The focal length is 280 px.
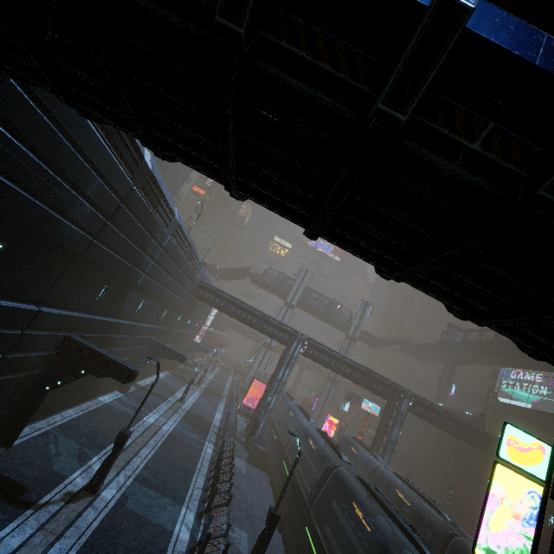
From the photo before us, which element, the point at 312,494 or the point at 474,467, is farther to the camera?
the point at 474,467

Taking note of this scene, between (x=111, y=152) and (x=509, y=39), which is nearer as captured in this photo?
(x=509, y=39)

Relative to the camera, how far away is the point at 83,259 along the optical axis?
11539 mm

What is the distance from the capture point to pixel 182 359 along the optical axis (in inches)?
955

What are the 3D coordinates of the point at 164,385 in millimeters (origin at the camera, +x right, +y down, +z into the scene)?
(-12729, 12336, 31453)

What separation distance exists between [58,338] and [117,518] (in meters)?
7.75

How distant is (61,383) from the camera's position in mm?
12344

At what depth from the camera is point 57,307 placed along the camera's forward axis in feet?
38.9

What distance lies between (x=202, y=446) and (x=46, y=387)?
13.1 metres

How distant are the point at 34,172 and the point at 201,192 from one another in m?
59.5

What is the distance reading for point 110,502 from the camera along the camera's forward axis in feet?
38.2

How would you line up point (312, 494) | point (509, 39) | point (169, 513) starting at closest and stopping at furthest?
point (509, 39) < point (169, 513) < point (312, 494)

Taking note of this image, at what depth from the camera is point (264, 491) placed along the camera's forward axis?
19.5m

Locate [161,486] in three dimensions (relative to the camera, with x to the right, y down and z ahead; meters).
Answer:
(-5.97, 10.84, 14.30)

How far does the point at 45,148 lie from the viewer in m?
7.56

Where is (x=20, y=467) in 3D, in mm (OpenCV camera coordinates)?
(-10250, 7588, 11062)

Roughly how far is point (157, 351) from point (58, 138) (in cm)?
1980

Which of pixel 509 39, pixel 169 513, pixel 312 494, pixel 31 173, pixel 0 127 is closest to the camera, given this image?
pixel 509 39

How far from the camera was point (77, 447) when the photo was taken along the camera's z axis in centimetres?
1394

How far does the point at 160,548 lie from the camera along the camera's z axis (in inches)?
424

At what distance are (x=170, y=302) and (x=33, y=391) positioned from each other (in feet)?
43.0

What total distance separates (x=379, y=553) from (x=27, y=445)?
15.3 meters

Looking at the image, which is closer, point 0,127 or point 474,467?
point 0,127
